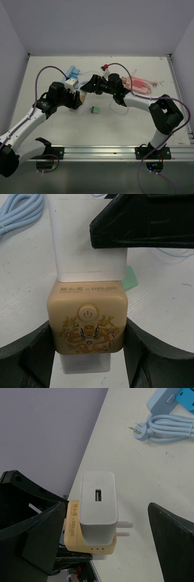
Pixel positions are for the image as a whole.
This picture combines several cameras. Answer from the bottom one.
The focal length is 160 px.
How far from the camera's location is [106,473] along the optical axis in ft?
0.469

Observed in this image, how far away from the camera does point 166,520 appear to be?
3.92 inches

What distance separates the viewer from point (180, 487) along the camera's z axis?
10.30 inches

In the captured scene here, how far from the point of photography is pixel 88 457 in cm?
58.6

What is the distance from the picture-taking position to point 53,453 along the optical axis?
24.15 inches

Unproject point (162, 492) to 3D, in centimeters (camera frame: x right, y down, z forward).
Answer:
(12.3, 1.5, 29.1)

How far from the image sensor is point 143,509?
0.323 metres

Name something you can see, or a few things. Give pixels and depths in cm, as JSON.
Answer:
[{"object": "white plug", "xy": [98, 501], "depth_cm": 13.1}]

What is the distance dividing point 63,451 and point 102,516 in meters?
0.542

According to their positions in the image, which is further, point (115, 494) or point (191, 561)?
point (115, 494)

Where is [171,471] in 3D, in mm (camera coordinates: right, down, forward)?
(136, -25, 283)

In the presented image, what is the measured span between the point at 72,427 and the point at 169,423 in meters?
0.410

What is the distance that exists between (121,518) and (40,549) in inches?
11.62

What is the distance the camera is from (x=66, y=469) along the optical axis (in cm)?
66.4

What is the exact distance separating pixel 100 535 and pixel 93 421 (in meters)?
0.552

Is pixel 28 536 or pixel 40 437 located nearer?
pixel 28 536

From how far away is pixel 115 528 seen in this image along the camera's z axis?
0.436 feet

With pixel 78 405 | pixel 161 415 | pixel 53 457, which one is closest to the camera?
pixel 161 415
